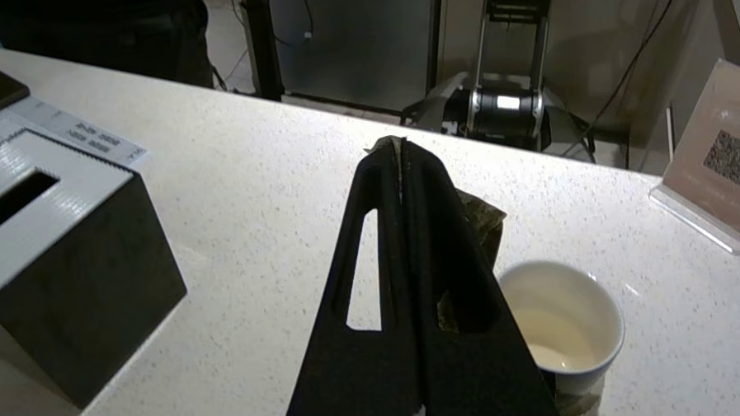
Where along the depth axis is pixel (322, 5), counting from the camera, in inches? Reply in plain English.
Seen from the camera, pixel (322, 5) lies at a depth of 68.1 in.
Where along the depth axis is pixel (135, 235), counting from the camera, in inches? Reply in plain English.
Seen from the camera, pixel (135, 235) lies at a depth of 16.1 in.
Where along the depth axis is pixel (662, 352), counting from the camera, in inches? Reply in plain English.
Seen from the camera, pixel (662, 352) lies at a depth of 17.5 in.
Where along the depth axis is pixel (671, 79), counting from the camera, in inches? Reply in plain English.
Seen from the camera, pixel (671, 79) lies at a depth of 53.3 in.
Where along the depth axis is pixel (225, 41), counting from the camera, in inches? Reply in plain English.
Seen from the camera, pixel (225, 41) lies at a depth of 88.8 in.
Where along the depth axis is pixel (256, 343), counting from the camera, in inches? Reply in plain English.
Seen from the camera, pixel (256, 343) lies at a depth of 18.2 in.
